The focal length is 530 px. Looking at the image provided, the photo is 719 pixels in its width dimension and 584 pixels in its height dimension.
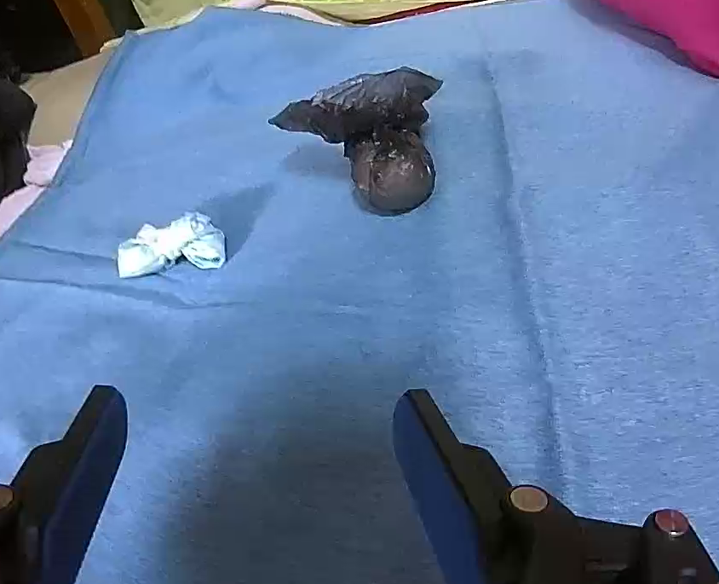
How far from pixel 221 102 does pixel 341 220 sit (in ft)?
1.079

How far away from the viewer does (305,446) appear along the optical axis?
22.6cm

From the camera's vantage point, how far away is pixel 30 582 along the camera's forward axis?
2.23 inches

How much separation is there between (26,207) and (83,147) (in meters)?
0.110

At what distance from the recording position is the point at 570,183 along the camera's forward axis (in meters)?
0.298

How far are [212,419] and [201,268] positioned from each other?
12.9 centimetres

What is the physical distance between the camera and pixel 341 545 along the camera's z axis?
0.621ft

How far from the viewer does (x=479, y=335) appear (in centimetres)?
24.3

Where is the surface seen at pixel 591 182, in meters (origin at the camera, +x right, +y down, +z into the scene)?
(0.144, -0.062, 0.293)

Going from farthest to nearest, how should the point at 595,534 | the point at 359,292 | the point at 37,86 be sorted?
1. the point at 37,86
2. the point at 359,292
3. the point at 595,534

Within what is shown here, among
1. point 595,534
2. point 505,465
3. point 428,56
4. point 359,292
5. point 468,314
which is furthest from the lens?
point 428,56

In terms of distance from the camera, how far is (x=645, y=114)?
328 millimetres

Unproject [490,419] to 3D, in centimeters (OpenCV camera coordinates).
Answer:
(5.6, 5.3, 21.2)

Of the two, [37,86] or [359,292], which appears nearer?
[359,292]

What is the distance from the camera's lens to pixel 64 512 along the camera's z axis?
0.070 metres

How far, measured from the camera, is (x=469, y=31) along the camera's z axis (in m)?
0.538

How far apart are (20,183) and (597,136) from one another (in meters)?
0.721

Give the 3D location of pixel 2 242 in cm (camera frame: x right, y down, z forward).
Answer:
(-38.8, -5.0, 47.9)

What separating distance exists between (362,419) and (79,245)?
0.327 meters

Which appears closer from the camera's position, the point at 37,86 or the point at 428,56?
the point at 428,56

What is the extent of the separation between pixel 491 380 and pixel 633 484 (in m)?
0.079

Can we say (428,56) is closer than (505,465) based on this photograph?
No

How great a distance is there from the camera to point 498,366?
0.747 feet
